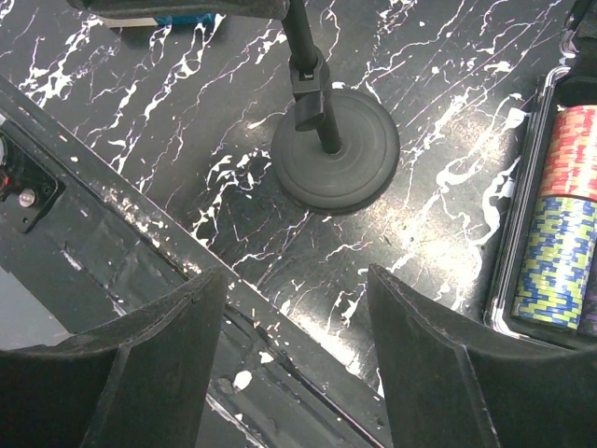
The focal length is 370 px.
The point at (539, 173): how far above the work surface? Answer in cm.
2.5

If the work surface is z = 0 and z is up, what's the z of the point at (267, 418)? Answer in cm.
0.0

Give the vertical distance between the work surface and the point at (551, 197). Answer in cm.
3.9

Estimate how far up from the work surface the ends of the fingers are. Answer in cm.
17.5

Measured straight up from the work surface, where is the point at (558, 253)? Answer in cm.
4.6

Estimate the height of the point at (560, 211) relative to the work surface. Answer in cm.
4.5

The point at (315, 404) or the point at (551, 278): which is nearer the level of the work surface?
point at (315, 404)

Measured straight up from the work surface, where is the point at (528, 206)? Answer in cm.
2.8

